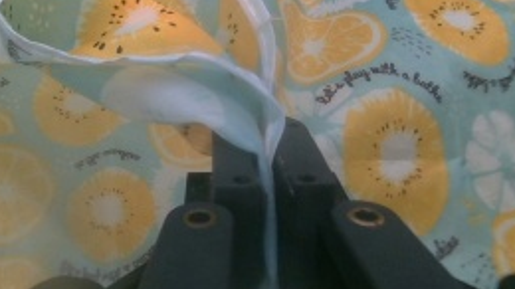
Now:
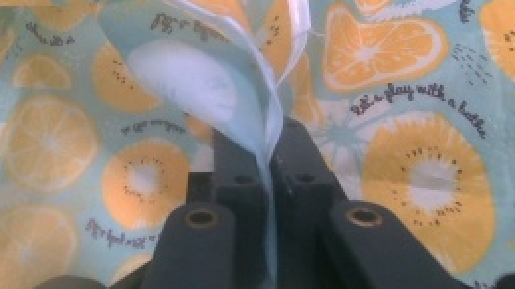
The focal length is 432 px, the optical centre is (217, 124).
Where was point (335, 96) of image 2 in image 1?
[299, 86]
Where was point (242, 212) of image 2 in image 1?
on the gripper
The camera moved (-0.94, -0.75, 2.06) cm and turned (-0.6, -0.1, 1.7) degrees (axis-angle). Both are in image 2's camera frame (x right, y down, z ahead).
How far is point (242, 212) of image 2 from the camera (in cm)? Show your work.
Match in image 1: it moves with the camera, so can't triangulate
Depth ≈ 8.1 cm
